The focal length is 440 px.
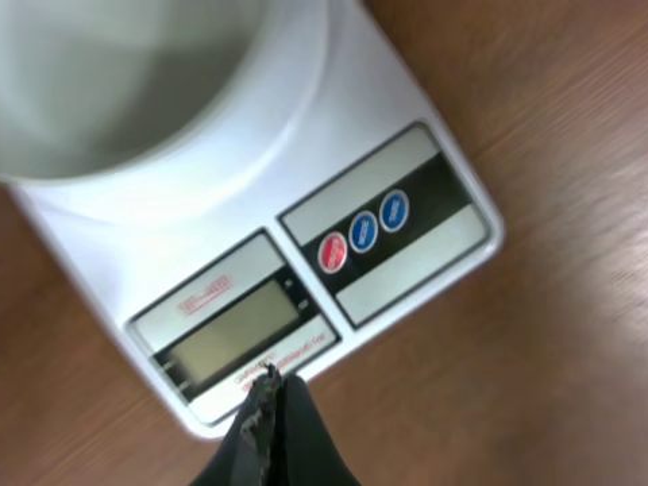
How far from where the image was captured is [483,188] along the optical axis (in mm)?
195

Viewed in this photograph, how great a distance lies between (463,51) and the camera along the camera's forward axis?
19.4 centimetres

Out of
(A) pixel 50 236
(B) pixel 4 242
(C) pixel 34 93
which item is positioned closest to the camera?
(C) pixel 34 93

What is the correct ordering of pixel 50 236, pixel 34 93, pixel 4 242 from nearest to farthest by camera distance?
pixel 34 93 < pixel 50 236 < pixel 4 242

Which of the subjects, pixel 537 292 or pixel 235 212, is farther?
pixel 537 292

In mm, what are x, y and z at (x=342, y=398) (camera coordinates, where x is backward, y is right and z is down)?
(-194, 8, 69)

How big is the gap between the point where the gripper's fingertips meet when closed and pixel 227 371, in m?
0.087

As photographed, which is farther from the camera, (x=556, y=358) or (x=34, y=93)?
(x=556, y=358)

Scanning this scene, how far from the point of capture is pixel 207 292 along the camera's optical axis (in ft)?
0.557

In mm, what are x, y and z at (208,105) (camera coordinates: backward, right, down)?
(-145, -39, -46)

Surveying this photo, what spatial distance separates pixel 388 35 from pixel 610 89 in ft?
0.323

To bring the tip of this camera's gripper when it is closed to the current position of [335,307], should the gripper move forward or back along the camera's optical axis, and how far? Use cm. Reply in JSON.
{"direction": "forward", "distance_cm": 8.2}

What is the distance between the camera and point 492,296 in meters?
0.196

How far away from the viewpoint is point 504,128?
0.642ft

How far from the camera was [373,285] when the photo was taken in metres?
0.178

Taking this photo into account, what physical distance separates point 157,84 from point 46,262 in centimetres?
10.1

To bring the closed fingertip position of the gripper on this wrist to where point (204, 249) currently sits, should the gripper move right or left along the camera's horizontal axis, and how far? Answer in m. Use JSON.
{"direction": "left", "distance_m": 0.038}

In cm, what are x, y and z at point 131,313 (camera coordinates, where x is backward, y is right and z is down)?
(-16.7, -7.6, 2.8)

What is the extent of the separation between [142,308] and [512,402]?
0.163 metres

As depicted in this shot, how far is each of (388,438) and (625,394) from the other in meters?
0.105

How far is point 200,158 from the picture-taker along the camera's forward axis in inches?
5.92

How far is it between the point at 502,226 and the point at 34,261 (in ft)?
0.684

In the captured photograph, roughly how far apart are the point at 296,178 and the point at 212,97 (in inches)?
1.70

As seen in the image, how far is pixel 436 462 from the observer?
0.196 metres

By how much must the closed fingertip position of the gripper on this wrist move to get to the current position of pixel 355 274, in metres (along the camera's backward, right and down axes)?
(-0.081, 0.021, -0.021)

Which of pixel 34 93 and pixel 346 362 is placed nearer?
pixel 34 93

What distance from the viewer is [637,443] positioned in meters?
0.200
